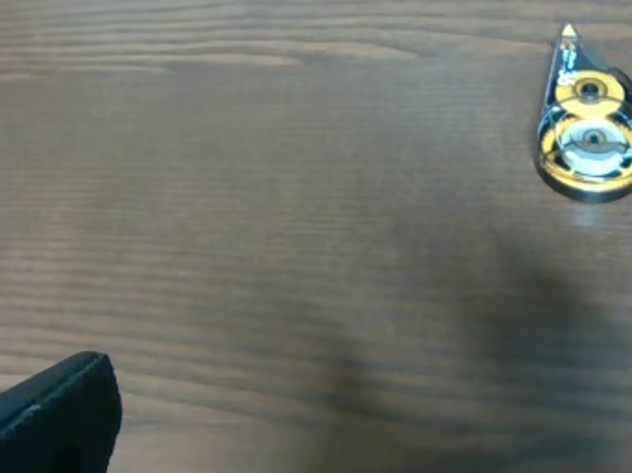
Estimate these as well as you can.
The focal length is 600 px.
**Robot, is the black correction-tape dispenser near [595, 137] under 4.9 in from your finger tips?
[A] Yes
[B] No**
[B]

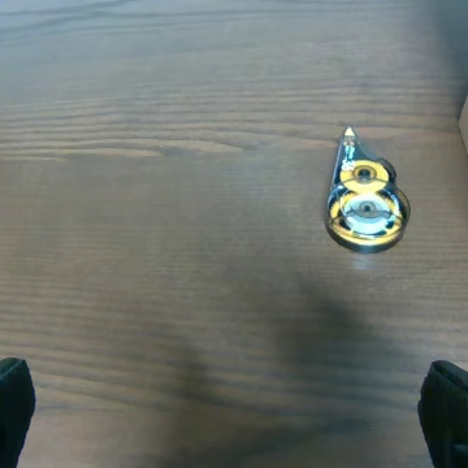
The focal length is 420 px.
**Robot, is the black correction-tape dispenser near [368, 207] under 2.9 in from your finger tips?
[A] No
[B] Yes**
[A]

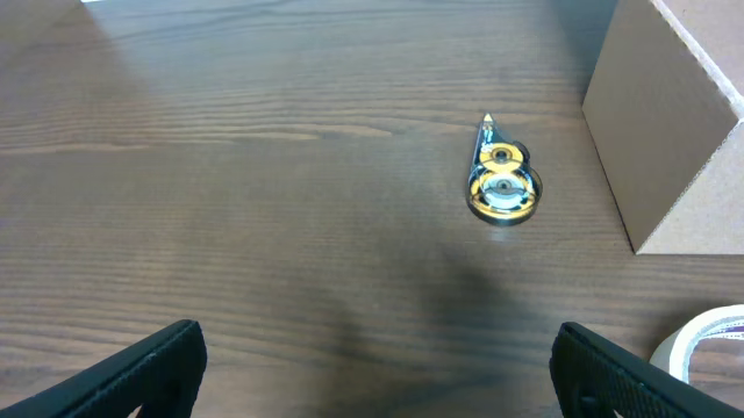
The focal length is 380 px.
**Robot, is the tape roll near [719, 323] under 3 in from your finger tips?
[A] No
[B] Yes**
[A]

